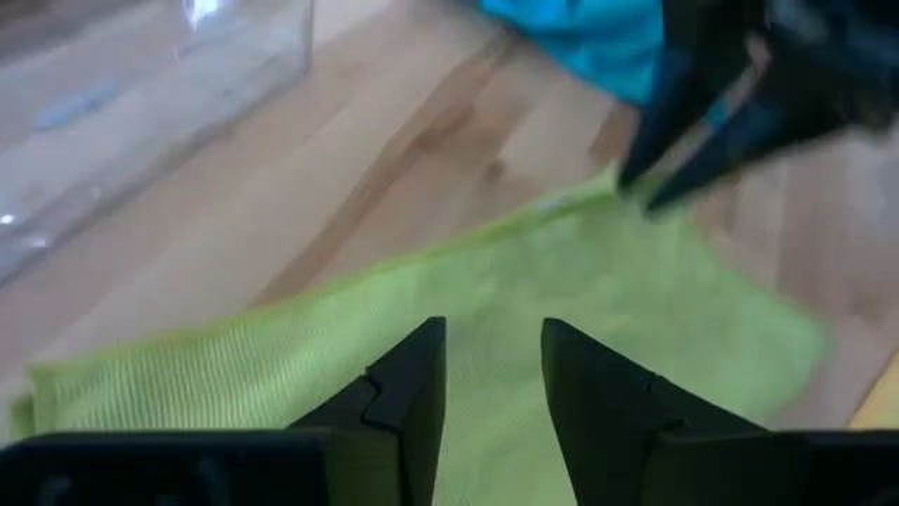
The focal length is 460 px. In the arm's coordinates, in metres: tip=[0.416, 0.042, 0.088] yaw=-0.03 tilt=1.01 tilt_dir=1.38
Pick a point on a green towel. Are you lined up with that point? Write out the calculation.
Green towel: pixel (464, 309)
Going straight down, the gripper lands at: (427, 432)
Error right in the picture: about 0.013 m
Error up in the picture: about 0.053 m
Picture right, in the arm's axes = (cos(yaw), sin(yaw)) = (cos(-0.03), sin(-0.03)) = (1.000, -0.030)
Picture up, in the arm's axes = (-sin(yaw), cos(yaw)) = (0.030, 1.000)
Move = error right * picture right + error up * picture up = 0.013 * (1.000, -0.030) + 0.053 * (0.030, 1.000) = (0.015, 0.053) m
New position = tip + move = (0.416, 0.042) + (0.015, 0.053) = (0.431, 0.095) m
Distance to move = sqrt(0.015^2 + 0.053^2) = 0.055 m
Lined up (within 0.02 m)? 0.055 >= 0.02, so no
